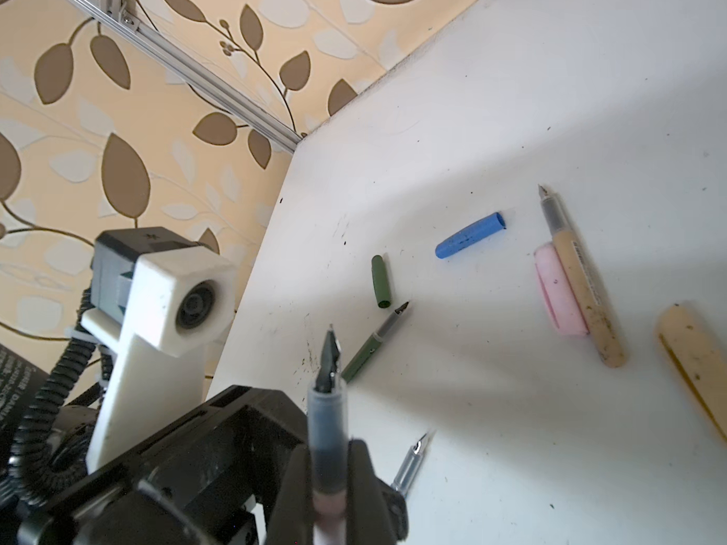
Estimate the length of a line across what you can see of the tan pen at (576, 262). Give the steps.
Actual size: about 12.1 cm
Edge pixels: (545, 189), (620, 366)
Size in the image = sqrt((620 - 545)^2 + (366 - 189)^2) = 192 px
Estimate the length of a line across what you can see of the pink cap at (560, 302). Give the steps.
Actual size: about 5.7 cm
Edge pixels: (538, 247), (573, 335)
Size in the image = sqrt((573 - 538)^2 + (335 - 247)^2) = 95 px
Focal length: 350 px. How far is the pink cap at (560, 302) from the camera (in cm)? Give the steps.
Depth = focal length * actual size / size in the image = 350 * 5.7 / 95 = 21.0 cm
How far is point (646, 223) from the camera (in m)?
0.20
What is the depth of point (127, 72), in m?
0.70
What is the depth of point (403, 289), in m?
0.34
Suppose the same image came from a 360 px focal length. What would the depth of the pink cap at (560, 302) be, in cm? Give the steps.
Depth = focal length * actual size / size in the image = 360 * 5.7 / 95 = 21.6 cm
